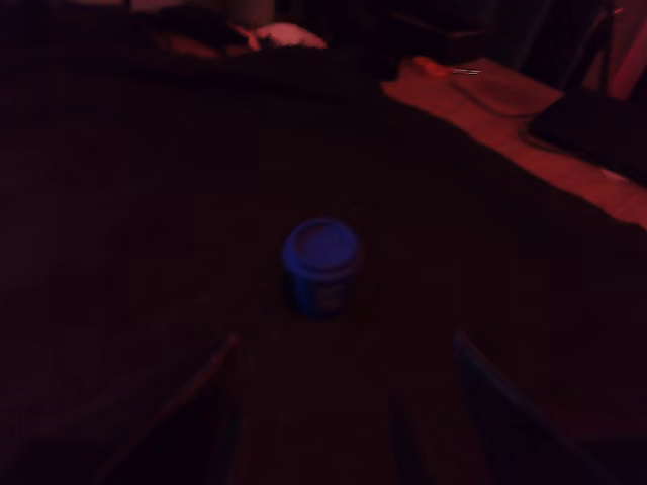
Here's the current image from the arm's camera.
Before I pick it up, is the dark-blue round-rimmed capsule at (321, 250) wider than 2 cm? yes
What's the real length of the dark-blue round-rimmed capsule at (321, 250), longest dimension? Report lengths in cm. Roughly 4.8 cm at its longest.
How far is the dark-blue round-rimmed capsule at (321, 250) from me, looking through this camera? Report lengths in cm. 20.0 cm, roughly.
